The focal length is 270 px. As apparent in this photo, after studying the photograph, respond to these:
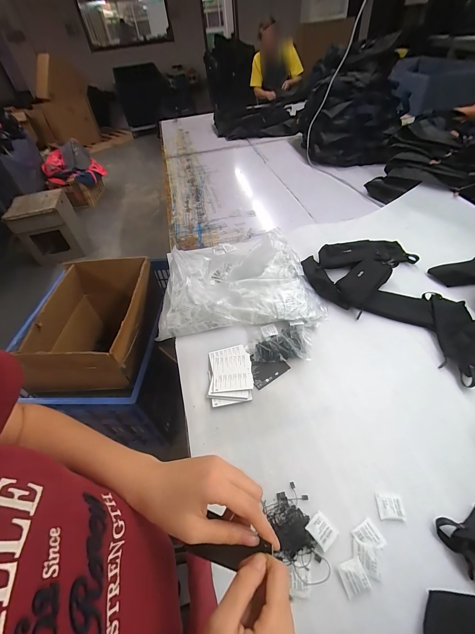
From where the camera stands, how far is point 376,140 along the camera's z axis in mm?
1421

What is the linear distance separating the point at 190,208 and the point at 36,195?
1.743 meters

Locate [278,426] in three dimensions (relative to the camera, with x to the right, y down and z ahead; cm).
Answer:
(8.5, 22.7, 57.0)

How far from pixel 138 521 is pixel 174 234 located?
1.088 meters

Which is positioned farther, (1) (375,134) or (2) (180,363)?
(1) (375,134)

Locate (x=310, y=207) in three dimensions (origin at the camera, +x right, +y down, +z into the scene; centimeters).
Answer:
(37.7, -56.7, 141.3)

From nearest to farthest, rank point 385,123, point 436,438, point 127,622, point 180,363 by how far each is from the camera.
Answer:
1. point 127,622
2. point 436,438
3. point 180,363
4. point 385,123

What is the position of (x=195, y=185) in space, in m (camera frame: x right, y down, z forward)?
(-0.236, -0.732, 1.525)

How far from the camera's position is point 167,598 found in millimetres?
258

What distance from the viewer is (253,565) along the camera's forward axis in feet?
0.767

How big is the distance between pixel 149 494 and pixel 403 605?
0.426 metres

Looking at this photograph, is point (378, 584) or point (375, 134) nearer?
point (378, 584)

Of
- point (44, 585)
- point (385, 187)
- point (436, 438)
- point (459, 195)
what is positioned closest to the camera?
point (44, 585)

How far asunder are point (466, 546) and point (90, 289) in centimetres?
162.4

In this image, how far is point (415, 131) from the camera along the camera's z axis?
3.966 ft

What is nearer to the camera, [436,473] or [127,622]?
[127,622]

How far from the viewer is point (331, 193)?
1400mm

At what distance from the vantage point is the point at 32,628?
0.498 ft

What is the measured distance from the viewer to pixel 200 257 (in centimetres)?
93.0

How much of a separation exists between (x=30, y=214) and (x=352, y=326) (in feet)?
8.419

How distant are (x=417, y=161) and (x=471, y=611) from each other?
53.35 inches

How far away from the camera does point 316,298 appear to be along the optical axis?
78.8 centimetres

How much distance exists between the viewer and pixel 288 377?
0.649 m
